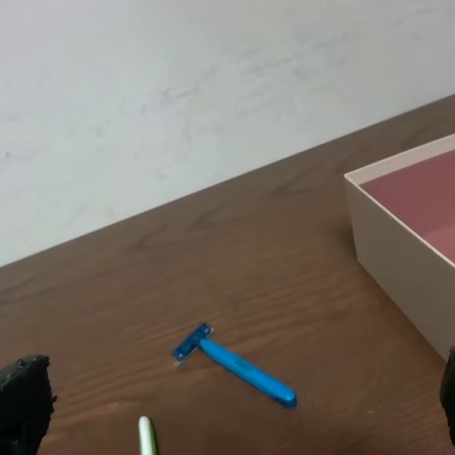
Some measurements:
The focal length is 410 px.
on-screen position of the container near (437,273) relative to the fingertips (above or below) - above
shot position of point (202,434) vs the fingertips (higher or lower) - lower
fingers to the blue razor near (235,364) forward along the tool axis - 6.3 inches
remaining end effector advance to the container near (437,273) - 5.4 inches
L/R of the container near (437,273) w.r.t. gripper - right
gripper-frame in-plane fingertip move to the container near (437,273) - right: 4.7 inches and down: 2.3 inches
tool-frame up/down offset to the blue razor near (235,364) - down: 6.1 inches
